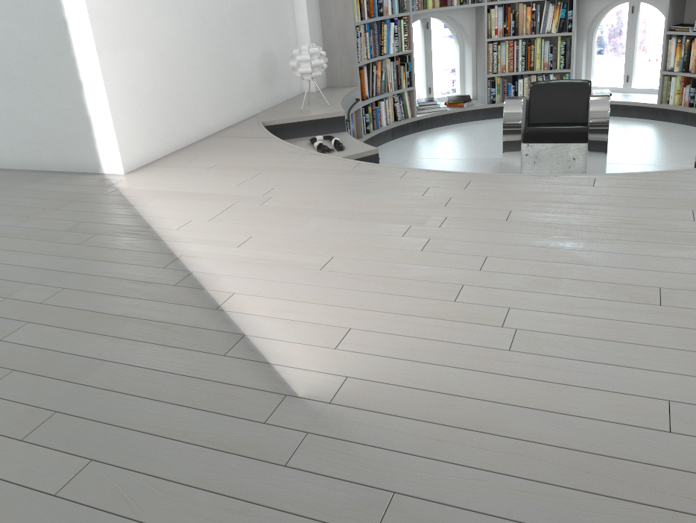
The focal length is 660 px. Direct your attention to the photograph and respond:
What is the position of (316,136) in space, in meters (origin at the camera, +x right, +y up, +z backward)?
(-0.25, 1.00, -5.28)

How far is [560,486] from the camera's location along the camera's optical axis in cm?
151

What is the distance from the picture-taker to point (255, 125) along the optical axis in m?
5.21

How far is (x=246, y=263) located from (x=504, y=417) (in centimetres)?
139

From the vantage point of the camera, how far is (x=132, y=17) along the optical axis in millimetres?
4159

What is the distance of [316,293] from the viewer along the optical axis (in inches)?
97.6

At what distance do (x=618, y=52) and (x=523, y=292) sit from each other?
95.0 ft

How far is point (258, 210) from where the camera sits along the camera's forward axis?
133 inches

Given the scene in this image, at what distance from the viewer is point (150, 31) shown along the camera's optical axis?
433 cm

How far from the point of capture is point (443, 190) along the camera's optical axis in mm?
3406

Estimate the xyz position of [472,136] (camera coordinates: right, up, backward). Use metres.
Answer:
(1.32, 1.33, -7.00)

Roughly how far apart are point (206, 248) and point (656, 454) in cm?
203

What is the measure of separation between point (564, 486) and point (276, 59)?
16.6ft

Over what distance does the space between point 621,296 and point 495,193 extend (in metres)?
1.15

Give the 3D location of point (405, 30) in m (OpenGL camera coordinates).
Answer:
(0.61, 2.41, -6.85)

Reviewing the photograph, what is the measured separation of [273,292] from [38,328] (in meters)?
0.86

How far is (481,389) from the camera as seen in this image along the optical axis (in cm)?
186

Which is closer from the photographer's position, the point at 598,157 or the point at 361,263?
the point at 361,263

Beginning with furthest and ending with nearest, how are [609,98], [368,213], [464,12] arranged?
[464,12]
[609,98]
[368,213]

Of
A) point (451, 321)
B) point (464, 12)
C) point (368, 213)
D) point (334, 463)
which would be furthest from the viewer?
point (464, 12)

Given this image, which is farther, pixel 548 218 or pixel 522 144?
pixel 522 144

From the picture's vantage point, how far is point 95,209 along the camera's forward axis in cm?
363

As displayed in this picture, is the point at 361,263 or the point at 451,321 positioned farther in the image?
the point at 361,263
